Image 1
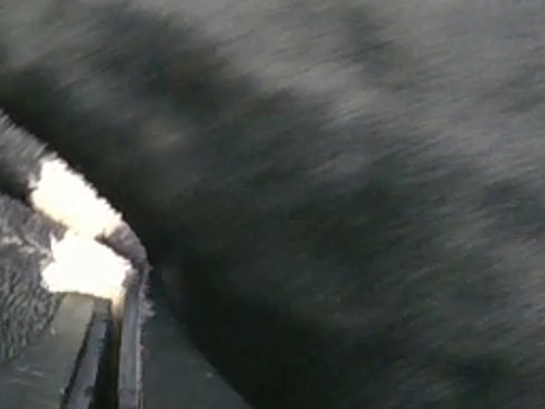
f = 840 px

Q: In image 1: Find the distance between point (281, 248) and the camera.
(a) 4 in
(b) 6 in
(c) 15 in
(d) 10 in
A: (b)
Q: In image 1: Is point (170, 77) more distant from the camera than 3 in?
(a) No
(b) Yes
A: (b)
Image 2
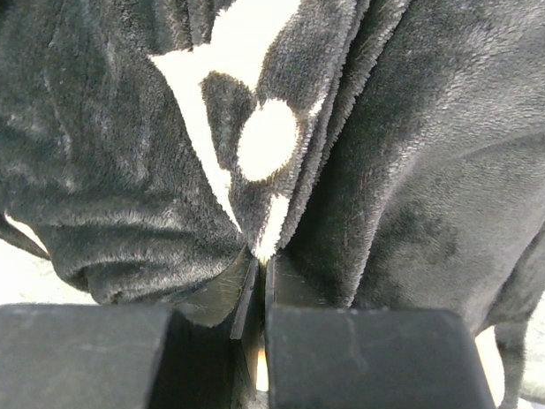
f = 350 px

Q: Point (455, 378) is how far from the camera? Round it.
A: 1 in.
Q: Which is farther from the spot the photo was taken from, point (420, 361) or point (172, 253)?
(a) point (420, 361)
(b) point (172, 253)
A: (b)
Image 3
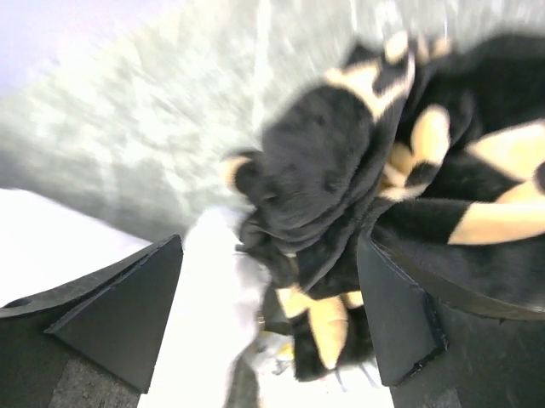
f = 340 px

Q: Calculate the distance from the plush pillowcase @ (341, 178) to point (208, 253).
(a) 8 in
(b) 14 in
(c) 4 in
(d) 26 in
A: (a)
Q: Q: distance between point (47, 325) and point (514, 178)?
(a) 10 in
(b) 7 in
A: (a)
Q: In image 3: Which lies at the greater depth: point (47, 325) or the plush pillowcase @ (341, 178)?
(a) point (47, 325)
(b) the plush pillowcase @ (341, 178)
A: (b)
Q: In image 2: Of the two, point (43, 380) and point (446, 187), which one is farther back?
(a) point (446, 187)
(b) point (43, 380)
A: (a)
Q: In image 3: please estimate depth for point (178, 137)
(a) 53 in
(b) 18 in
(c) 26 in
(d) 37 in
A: (b)
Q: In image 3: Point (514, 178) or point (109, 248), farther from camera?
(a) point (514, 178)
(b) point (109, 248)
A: (b)
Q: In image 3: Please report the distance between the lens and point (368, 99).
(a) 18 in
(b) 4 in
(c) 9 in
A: (c)
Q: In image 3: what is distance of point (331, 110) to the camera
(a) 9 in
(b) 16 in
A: (a)
